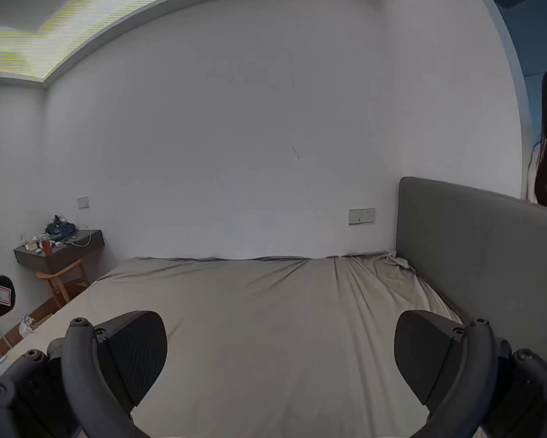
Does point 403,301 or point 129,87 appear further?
point 129,87

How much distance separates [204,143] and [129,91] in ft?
2.521

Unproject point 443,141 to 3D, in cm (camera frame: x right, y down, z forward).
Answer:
(79.9, -36.5, 73.2)

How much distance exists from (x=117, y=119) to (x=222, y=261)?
1.290 m

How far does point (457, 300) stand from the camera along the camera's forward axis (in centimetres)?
59.6

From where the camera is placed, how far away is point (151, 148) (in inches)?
46.88

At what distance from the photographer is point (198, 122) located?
1.140 metres

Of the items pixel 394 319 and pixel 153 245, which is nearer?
pixel 394 319

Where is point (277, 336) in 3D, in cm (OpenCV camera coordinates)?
(1.1, 42.6, 69.1)

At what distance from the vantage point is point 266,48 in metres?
0.995

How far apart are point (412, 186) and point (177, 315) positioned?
134.4 cm

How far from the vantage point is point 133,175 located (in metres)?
1.245

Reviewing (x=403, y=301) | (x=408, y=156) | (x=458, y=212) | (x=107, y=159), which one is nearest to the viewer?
(x=458, y=212)

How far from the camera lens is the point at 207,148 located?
46.44 inches

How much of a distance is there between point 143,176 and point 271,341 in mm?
1275

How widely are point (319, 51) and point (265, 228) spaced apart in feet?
3.784

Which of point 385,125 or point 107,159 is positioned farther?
point 107,159

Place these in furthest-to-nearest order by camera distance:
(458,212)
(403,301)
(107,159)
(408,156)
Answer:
(107,159) → (408,156) → (403,301) → (458,212)

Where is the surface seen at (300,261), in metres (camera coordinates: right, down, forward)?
(0.169, 0.267, 1.281)

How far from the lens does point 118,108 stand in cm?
111.9

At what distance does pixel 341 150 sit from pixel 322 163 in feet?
0.449

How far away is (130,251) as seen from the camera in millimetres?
1407

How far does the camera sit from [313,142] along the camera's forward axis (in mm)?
1140
